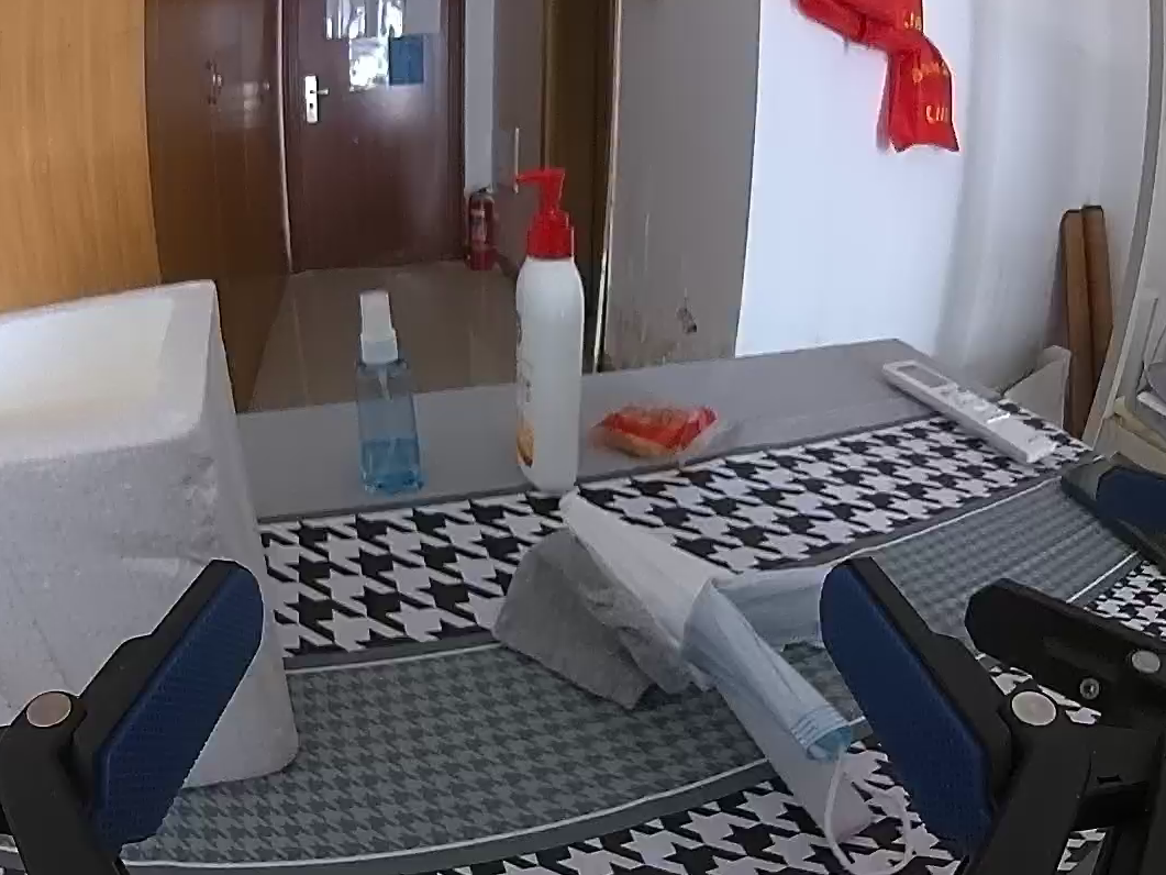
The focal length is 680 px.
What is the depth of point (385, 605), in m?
0.33
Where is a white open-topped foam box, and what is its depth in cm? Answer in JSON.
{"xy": [19, 482], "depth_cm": 14.7}
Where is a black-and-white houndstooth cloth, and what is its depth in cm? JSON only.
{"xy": [423, 571], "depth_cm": 35.9}
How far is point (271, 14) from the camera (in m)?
2.94
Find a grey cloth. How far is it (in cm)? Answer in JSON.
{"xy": [573, 618], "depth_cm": 29.8}
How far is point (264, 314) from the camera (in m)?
2.65
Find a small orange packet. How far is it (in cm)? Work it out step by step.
Pixel: (658, 428)
Opposite edges: (596, 433), (710, 433)
Size in pixels = 710 - 596 = 114 px
Physical size: about 8.2 cm
Depth = focal length * physical size / size in pixels = 680 * 8.2 / 114 = 48.9 cm
